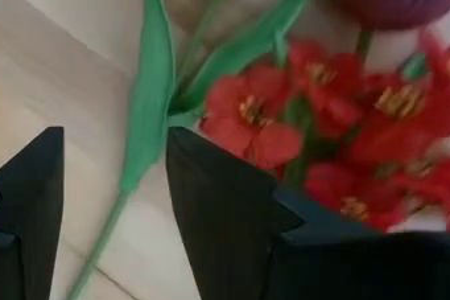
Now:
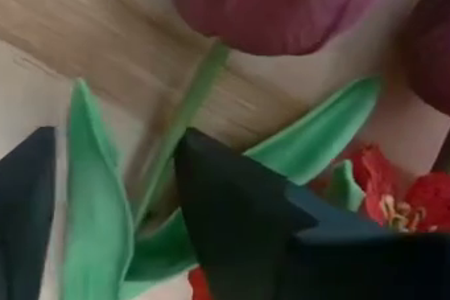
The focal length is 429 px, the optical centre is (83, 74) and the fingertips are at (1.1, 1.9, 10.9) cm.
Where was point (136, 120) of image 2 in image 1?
[178, 27]
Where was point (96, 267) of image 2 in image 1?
[152, 103]
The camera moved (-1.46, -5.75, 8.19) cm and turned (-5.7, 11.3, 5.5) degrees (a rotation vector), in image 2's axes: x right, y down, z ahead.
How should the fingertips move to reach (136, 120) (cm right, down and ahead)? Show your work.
Match in image 1: (178, 27)
Lens distortion: small
Without the rotation = (178, 27) rotated by (5.7, -11.3, -5.5) degrees = (86, -20)
Parallax in y = -20 - 120 = -140 px
Pixels from centre = -20 - 74 = -94 px
Depth = (focal length × move down - pixels from centre × move ahead) / parallax = (429 × (-5.75) - (-94) × 8.19) / (-140) = (-2466.75 - (-769.86)) / (-140) = -1696.89 / (-140) = 12.1 cm
Right of the camera = (x - centre x) × depth / focal length = (136 - 83) × 12.1 / 429 = 1.5 cm
Down from the camera = (y - centre y) × depth / focal length = (120 - 74) × 12.1 / 429 = 1.3 cm
Offset = (right, down, depth) - fingertips = (1.5, 1.3, 12.1) - (1.1, 1.9, 10.9) = (0.4, -0.6, 1.2) cm
Between the fingers? maybe
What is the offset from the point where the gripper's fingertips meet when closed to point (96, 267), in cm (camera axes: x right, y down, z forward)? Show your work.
Match in image 1: (152, 103)
Lens distortion: small
Without the rotation = (152, 103) rotated by (5.7, -11.3, -5.5) degrees = (67, 57)
Parallax in y = 57 - 267 = -210 px
Pixels from centre = 57 - 74 = -17 px
Depth = (focal length × move down - pixels from centre × move ahead) / parallax = (429 × (-5.75) - (-17) × 8.19) / (-210) = (-2466.75 - (-139.23)) / (-210) = -2327.52 / (-210) = 11.1 cm
Right of the camera = (x - centre x) × depth / focal length = (96 - 83) × 11.1 / 429 = 0.3 cm
Down from the camera = (y - centre y) × depth / focal length = (267 - 74) × 11.1 / 429 = 5.0 cm
Offset = (right, down, depth) - fingertips = (0.3, 5.0, 11.1) - (1.1, 1.9, 10.9) = (-0.8, 3.1, 0.2) cm
Between the fingers? no
